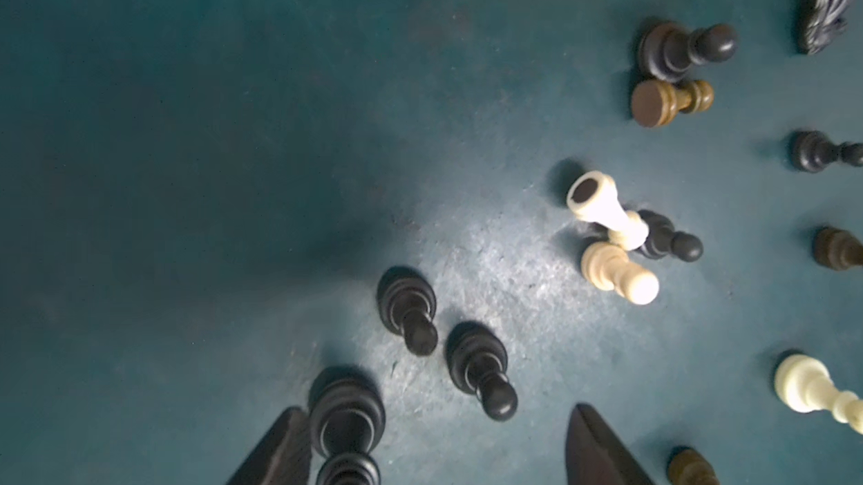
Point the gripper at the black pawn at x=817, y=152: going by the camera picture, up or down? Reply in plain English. From the wrist cam's viewpoint, getting the tool on the black pawn at x=817, y=152 means going up.
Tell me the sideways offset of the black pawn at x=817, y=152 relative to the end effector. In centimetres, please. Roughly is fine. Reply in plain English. The horizontal offset in the image from the tool tip to the black pawn at x=817, y=152 is 14 cm to the right.
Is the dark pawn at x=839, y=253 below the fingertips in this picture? No.
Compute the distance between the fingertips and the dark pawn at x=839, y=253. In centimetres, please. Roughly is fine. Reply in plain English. The dark pawn at x=839, y=253 sits 18 cm from the gripper's fingertips.
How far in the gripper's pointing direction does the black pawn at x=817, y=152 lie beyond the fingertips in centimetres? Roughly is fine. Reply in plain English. The gripper's remaining advance to be level with the black pawn at x=817, y=152 is 10 cm.
